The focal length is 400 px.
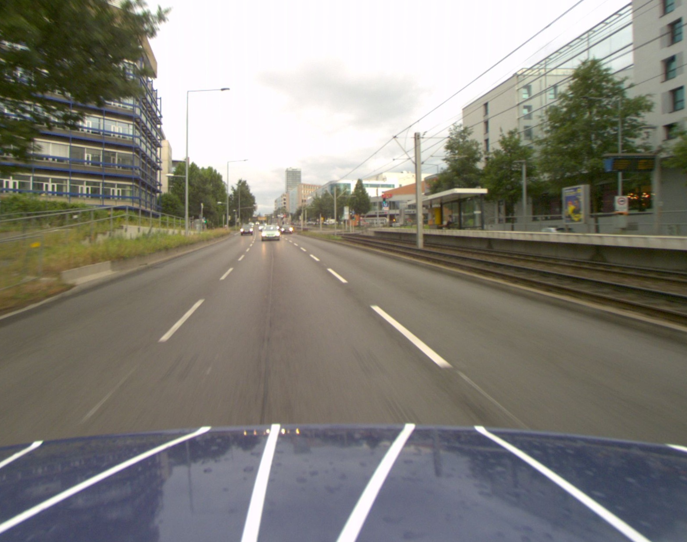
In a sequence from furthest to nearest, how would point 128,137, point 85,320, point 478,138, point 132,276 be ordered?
1. point 478,138
2. point 128,137
3. point 132,276
4. point 85,320

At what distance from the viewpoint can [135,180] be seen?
44080mm

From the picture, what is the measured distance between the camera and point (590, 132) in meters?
35.9

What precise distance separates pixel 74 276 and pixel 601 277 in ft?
50.4

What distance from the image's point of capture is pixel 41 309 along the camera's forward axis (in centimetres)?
742

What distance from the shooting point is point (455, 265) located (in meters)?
15.5

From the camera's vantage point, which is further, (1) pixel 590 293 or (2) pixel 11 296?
(1) pixel 590 293

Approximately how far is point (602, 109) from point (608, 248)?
1090 inches

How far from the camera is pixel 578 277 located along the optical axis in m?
13.7

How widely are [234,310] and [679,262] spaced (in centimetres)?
1459

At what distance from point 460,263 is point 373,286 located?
8.50 m

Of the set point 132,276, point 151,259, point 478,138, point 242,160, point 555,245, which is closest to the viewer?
point 132,276

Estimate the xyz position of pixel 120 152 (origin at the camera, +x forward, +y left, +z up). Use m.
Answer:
(42.85, 26.98, 14.16)

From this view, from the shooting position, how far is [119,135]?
4256cm

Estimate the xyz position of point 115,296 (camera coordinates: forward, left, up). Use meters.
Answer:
(9.11, 5.65, -0.65)

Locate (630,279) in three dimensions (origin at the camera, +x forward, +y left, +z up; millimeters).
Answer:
(12875, -7860, -113)

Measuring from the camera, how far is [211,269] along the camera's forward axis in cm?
1441

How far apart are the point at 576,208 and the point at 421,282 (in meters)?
14.6

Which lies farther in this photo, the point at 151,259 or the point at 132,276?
the point at 151,259

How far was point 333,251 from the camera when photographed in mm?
21450

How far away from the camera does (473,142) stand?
186 ft

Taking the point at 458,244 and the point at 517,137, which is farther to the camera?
the point at 517,137

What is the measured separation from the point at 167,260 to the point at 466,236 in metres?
19.3
